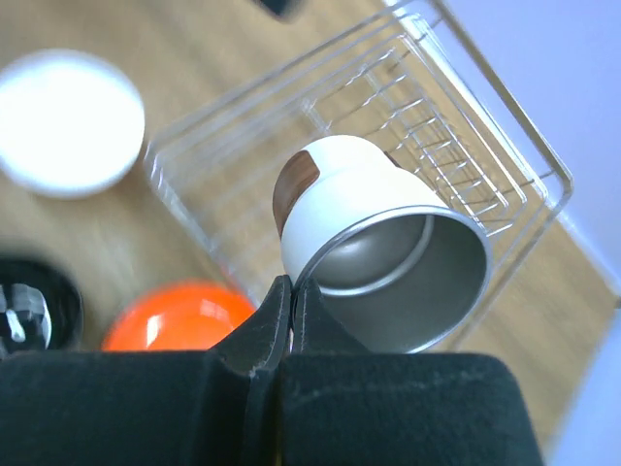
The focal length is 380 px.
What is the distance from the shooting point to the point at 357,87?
1.709ft

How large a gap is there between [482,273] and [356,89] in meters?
0.431

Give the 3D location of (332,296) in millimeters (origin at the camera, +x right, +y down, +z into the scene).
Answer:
(9, 29, 178)

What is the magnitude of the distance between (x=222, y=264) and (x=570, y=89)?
50.3cm

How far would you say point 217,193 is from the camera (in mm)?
419

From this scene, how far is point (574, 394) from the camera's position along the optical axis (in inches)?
21.53

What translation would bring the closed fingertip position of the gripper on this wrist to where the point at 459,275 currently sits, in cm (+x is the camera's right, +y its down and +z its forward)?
(6.7, -0.3, 0.8)

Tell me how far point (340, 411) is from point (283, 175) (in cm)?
15.1

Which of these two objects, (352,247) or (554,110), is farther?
(554,110)

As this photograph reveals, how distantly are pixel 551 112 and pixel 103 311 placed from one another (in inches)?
24.27

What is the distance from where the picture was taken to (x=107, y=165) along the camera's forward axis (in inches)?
14.12

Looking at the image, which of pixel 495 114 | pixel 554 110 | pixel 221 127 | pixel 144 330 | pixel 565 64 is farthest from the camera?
pixel 495 114

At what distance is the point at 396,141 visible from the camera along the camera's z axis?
52.5 cm

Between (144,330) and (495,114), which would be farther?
(495,114)

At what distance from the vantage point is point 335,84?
508 millimetres

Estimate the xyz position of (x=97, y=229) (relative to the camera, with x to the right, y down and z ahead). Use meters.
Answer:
(-0.210, -0.005, 0.368)

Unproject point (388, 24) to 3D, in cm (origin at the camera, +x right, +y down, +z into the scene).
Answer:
(11.0, -30.8, 55.4)

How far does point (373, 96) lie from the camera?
0.525 metres

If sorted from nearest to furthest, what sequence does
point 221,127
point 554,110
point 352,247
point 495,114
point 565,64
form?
point 352,247 → point 221,127 → point 565,64 → point 554,110 → point 495,114

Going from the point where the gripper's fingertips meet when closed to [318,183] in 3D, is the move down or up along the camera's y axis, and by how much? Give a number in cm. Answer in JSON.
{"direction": "up", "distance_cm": 3.9}

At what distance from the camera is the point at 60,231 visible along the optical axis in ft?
1.169

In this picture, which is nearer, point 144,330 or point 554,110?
point 144,330

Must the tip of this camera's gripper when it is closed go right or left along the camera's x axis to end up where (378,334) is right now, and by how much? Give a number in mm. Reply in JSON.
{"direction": "right", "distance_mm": 35}

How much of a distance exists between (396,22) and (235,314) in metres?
0.495

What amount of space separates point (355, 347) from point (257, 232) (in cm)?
35.4

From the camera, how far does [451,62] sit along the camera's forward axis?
58.2 centimetres

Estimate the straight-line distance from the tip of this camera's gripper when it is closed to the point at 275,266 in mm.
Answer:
279
